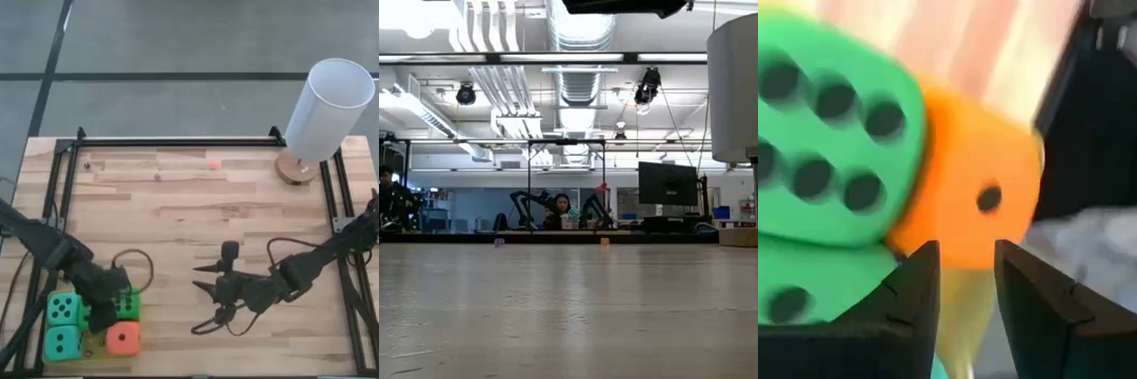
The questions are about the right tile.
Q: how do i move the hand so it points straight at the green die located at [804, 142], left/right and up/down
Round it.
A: left: 6 cm and up: 3 cm
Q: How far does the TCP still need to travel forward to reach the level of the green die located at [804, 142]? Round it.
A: 2 cm
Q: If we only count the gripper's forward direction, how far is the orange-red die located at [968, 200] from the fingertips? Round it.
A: 6 cm
